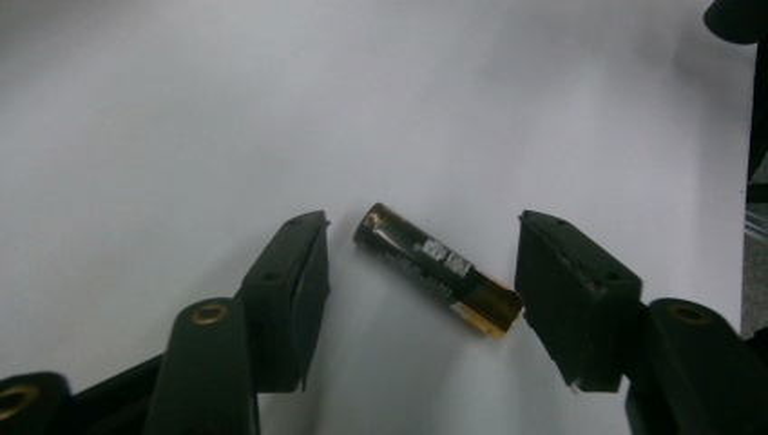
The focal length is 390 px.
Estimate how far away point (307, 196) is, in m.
0.126
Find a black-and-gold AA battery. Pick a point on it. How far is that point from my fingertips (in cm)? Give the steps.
Where the fingertips would meet: at (417, 243), depth: about 11.4 cm
Black-and-gold AA battery: at (486, 303), depth: about 10.5 cm
Forward = object depth - fingertip depth = 10.5 - 11.4 = -0.9 cm
Right of the fingertips: about 1.8 cm
Down from the fingertips: about 1.5 cm
Straight-line distance = sqrt(forward^2 + right^2 + down^2) = sqrt((-0.9)^2 + 1.8^2 + 1.5^2) = 2.5 cm
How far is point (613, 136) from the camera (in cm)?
16.2
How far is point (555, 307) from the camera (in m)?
0.080
